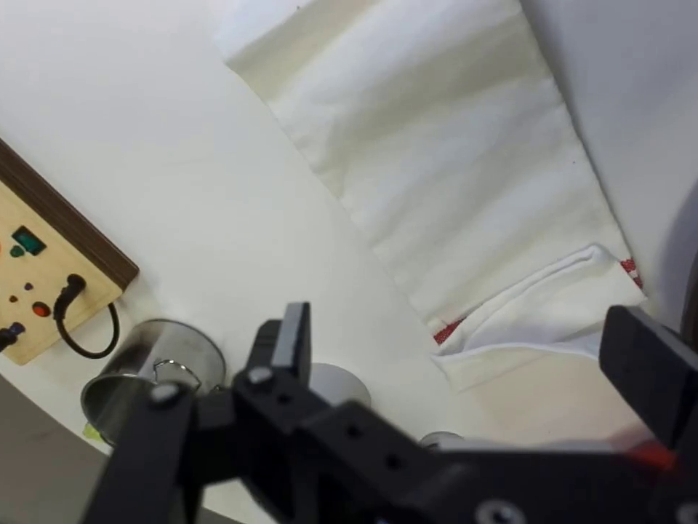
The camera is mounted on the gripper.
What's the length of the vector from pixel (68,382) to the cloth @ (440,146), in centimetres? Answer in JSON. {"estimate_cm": 41.9}
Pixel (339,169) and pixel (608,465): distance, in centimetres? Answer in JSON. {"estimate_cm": 26.8}
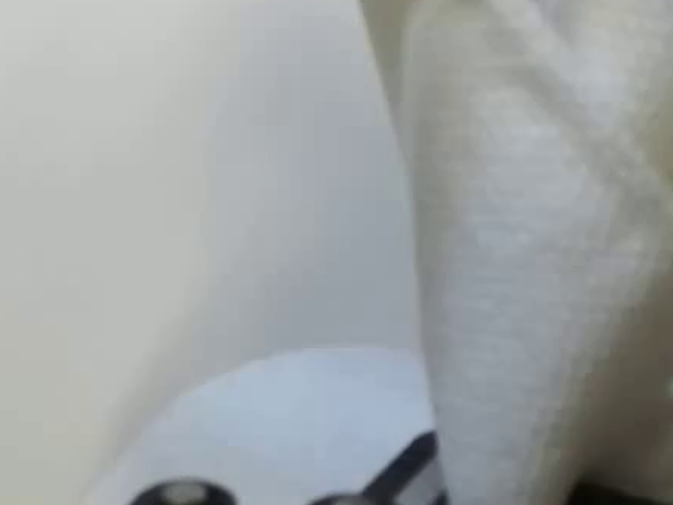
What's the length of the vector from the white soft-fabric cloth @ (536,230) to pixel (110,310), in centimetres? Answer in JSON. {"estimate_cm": 21.0}
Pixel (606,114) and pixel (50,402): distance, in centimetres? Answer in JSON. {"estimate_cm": 23.1}
